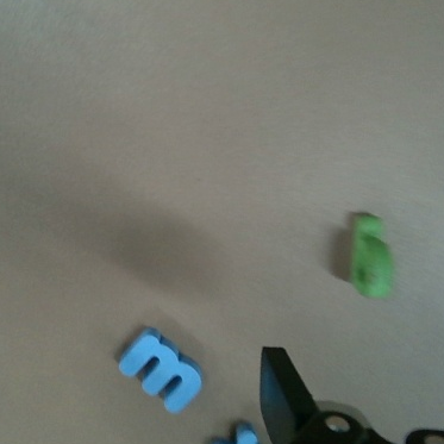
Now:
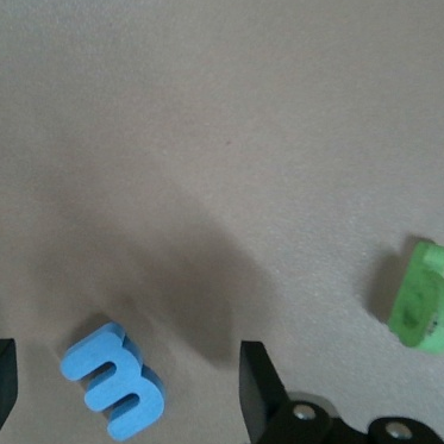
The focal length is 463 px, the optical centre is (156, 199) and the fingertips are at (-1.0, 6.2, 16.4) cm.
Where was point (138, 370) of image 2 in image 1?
[176, 358]
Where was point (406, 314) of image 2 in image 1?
[360, 272]
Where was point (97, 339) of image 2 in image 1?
[140, 343]
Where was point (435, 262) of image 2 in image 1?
[370, 229]
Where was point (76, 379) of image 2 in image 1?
[133, 374]
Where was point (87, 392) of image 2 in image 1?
[143, 382]
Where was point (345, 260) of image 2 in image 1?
[306, 241]
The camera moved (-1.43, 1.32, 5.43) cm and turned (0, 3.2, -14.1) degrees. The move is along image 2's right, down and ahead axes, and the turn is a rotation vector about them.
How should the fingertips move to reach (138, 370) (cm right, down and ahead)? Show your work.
Same point in image 1: (176, 358)
Lens distortion: small
With the camera's turn undone = (176, 358) rotated by (0, -3.2, 14.1) degrees = (111, 355)
Shift in x = 111 - 138 = -27 px
Pixels from centre = 111 - 156 = -45 px
Depth = (focal length × move right - pixels from centre × move ahead) / shift = (463 × (-1.43) - (-45) × 5.43) / (-27) = (-662.09 - (-244.35)) / (-27) = -417.74 / (-27) = 15.5 cm
Right of the camera = (x - centre x) × depth / focal length = (138 - 156) × 15.5 / 463 = -0.6 cm
Down from the camera = (y - centre y) × depth / focal length = (370 - 199) × 15.5 / 463 = 5.7 cm
Offset = (right, down, depth) - fingertips = (-0.6, 5.7, 15.5) - (-1.0, 6.2, 16.4) = (0.4, -0.5, -0.9) cm
Is that point where the fingertips would close? yes
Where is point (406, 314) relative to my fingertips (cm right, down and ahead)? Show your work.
Same point in image 1: (360, 272)
Lens distortion: small
With the camera's turn undone = (360, 272) rotated by (0, -3.2, 14.1) degrees = (307, 314)
Shift in x = 307 - 406 = -99 px
Pixels from centre = 307 - 156 = 151 px
Depth = (focal length × move right - pixels from centre × move ahead) / shift = (463 × (-1.43) - 151 × 5.43) / (-99) = (-662.09 - 819.93) / (-99) = -1482.02 / (-99) = 15.0 cm
Right of the camera = (x - centre x) × depth / focal length = (406 - 156) × 15.0 / 463 = 8.1 cm
Down from the camera = (y - centre y) × depth / focal length = (314 - 199) × 15.0 / 463 = 3.7 cm
Offset = (right, down, depth) - fingertips = (8.1, 3.7, 15.0) - (-1.0, 6.2, 16.4) = (9.1, -2.5, -1.4) cm
Is that point where the fingertips would close? no
